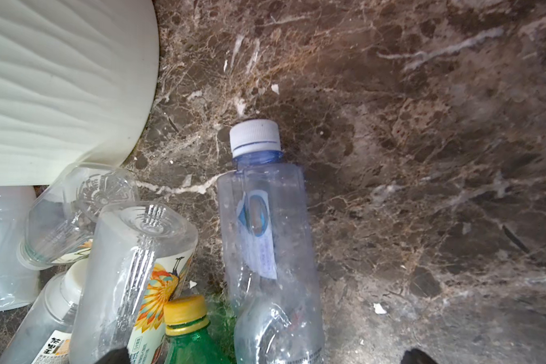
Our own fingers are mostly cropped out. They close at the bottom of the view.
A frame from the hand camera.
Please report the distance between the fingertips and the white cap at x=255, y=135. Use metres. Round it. 0.11 m in a straight line.
